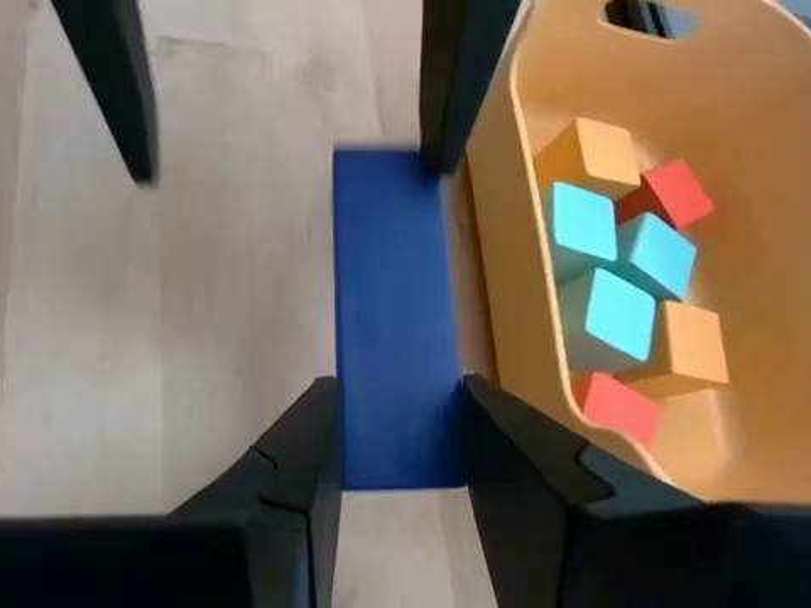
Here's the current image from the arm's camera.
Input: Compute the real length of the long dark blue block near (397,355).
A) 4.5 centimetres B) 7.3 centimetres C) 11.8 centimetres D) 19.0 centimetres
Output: B
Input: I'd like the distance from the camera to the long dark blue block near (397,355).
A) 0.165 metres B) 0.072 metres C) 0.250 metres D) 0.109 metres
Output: D
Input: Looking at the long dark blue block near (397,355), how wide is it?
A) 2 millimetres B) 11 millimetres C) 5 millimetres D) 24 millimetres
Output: D
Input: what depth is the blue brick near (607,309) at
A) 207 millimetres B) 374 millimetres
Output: A
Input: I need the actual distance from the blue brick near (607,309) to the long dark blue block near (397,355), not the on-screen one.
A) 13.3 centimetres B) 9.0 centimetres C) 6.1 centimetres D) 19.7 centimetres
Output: A
